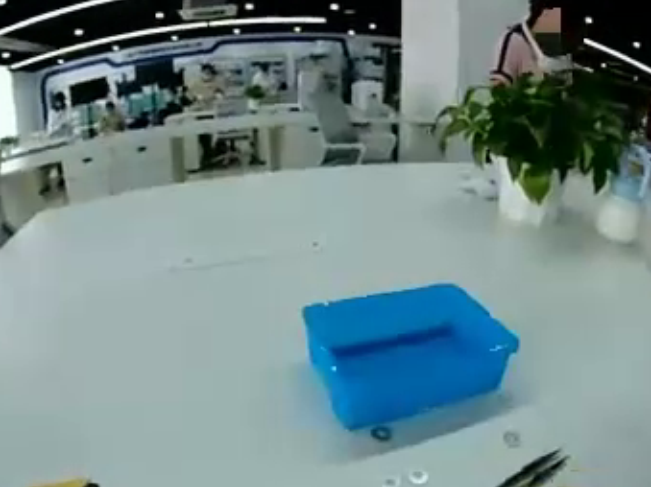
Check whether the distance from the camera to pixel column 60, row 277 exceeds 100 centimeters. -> no
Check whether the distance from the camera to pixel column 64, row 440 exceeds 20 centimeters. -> yes
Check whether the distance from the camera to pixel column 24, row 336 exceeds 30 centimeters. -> yes
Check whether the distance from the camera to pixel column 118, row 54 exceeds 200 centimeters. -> yes
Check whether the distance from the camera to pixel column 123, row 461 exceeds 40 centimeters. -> no
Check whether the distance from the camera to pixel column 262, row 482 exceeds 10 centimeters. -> yes
